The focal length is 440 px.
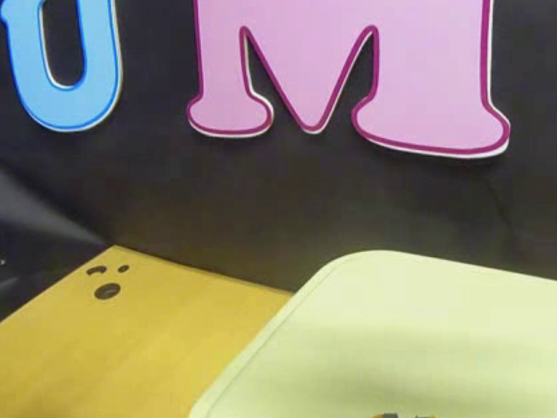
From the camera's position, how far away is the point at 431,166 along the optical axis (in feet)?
1.272

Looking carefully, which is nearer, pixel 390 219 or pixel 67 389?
pixel 390 219

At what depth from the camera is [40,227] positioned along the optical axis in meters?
0.847

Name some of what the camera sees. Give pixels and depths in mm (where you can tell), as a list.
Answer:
- counter (85,407): 473 mm
- lid (473,353)

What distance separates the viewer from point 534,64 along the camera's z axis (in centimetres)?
28.4

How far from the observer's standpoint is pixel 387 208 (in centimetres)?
44.4

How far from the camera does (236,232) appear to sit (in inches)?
23.64

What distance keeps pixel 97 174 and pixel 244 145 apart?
0.318 metres

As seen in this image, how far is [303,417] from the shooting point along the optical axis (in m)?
0.161

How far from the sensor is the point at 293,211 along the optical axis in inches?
20.27

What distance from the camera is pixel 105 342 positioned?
1.977ft

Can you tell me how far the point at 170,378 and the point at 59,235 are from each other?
51.1cm

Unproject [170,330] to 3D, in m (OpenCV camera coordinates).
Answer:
(-0.172, 0.198, 0.618)

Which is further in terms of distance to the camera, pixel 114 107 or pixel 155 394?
pixel 114 107

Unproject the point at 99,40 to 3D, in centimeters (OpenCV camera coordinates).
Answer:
(-24.5, -24.0, 48.1)

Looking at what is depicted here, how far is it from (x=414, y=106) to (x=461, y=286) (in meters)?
0.197

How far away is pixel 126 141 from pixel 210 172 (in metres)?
0.148

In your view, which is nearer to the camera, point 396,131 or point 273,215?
point 396,131
